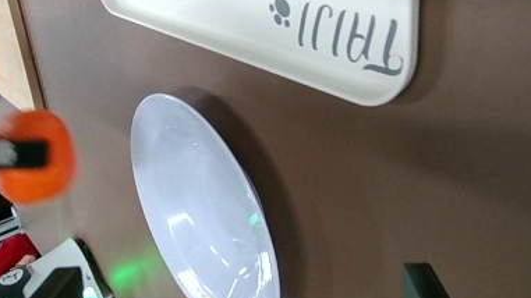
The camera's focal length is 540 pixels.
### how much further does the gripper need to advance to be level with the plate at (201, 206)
0.320 metres

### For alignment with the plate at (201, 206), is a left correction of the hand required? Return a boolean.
true

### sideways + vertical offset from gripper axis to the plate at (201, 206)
left by 0.059 metres, then down by 0.097 metres

